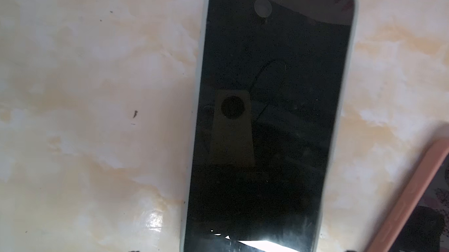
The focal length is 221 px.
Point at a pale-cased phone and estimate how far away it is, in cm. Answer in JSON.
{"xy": [270, 115], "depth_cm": 11.2}
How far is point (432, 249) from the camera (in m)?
0.124
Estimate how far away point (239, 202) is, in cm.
11.7
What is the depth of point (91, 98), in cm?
11.7
